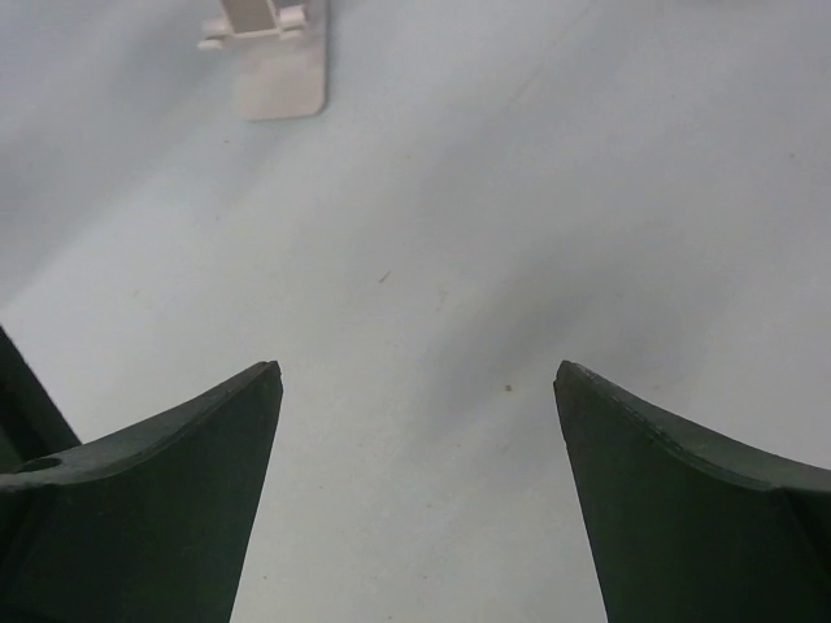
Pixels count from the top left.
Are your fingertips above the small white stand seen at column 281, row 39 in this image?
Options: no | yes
no

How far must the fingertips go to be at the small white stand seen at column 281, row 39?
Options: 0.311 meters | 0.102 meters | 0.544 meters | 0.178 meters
0.311 meters

